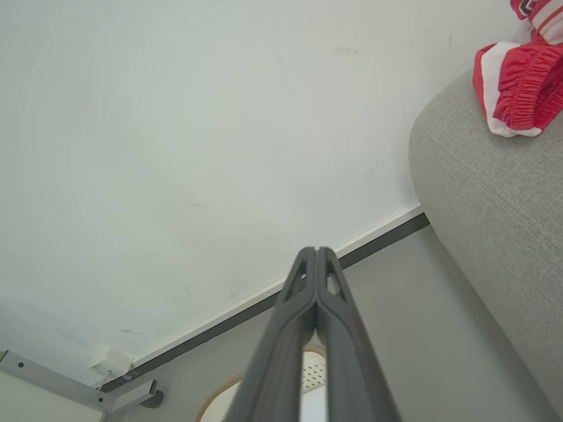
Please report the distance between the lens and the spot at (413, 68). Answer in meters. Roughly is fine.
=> 0.51 meters
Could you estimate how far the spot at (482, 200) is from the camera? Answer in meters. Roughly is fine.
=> 0.25 meters
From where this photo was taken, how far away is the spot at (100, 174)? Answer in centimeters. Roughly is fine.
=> 64 centimeters
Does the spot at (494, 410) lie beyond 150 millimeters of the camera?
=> Yes
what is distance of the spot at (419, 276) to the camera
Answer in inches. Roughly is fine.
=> 24 inches
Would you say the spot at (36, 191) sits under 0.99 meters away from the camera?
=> Yes
